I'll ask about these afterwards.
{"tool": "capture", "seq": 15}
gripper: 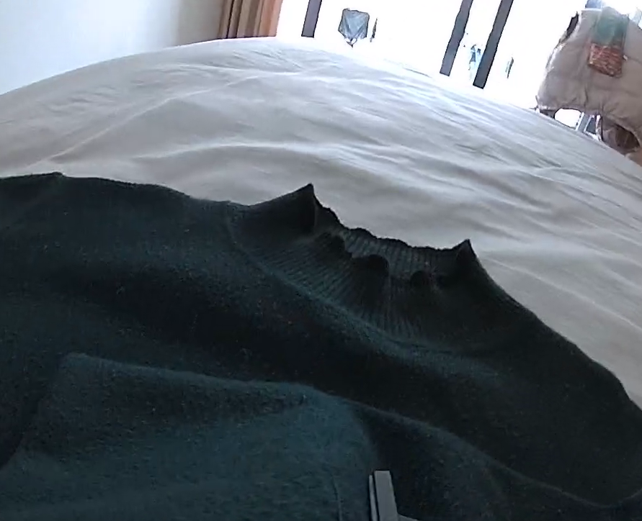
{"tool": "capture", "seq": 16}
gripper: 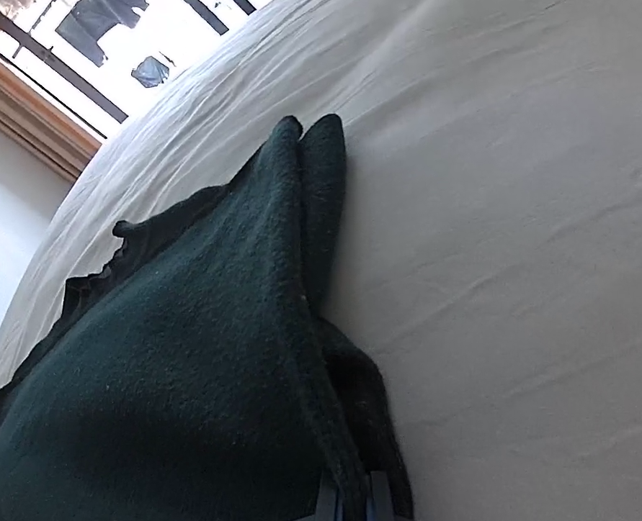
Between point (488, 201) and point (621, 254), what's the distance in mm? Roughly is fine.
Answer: 60
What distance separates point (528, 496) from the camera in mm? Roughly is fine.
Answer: 95
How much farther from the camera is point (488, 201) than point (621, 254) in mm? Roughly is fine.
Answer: 48
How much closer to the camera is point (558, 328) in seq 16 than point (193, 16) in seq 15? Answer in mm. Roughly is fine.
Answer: 1714
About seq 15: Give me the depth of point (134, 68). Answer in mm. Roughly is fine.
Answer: 609
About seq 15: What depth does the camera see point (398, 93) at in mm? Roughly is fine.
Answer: 749
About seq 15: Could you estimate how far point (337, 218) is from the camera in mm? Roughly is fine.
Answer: 302
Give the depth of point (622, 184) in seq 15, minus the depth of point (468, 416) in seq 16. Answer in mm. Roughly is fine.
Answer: 605
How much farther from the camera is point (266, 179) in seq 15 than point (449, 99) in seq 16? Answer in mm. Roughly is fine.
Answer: 100
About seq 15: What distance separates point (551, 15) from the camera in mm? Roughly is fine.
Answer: 1796
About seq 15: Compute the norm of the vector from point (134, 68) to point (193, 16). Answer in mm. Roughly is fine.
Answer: 1547
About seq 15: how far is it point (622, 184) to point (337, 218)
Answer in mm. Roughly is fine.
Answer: 729
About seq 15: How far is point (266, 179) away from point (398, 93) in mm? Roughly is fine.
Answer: 510
